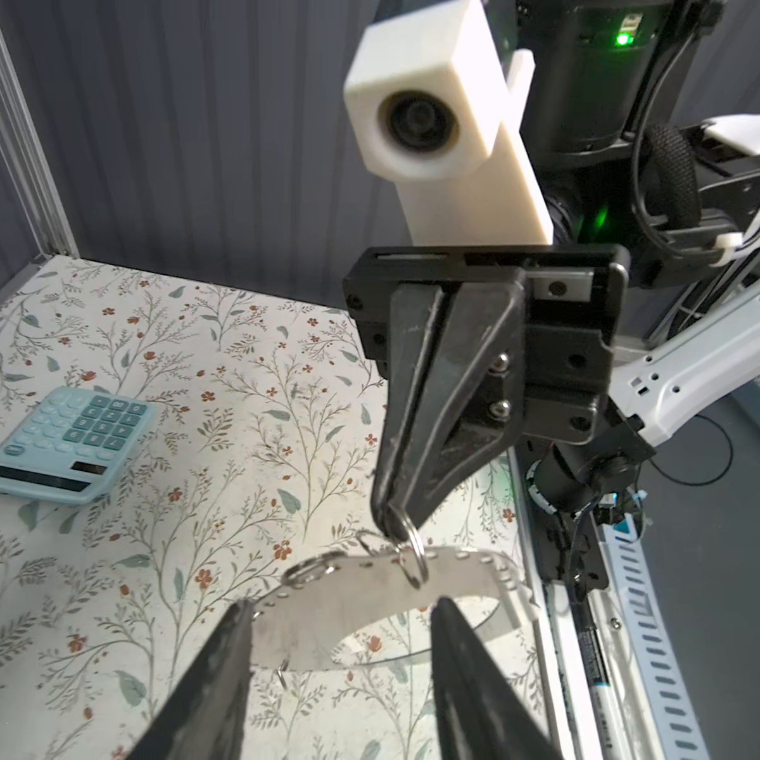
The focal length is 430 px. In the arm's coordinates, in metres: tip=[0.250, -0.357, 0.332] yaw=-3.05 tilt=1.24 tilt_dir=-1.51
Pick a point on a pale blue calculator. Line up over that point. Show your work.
Pale blue calculator: pixel (62, 457)
Where the gripper would land: below the picture
Offset right in the picture ≈ -0.255 m
Offset up in the picture ≈ 0.225 m
Picture right, in the arm's axes = (cos(yaw), sin(yaw)) = (cos(-3.05), sin(-3.05)) = (-0.996, -0.091)
Picture up, in the arm's axes = (-sin(yaw), cos(yaw)) = (0.091, -0.996)
Move = offset right × picture right + offset up × picture up = -0.255 × (-0.996, -0.091) + 0.225 × (0.091, -0.996) = (0.274, -0.201) m
New position = tip + move = (0.250, -0.357) + (0.274, -0.201) = (0.524, -0.558) m
Length of the move = √(0.274² + (-0.201)²) = 0.340 m
Lined up already (within 0.02 m)? 0.340 ≥ 0.02, so no
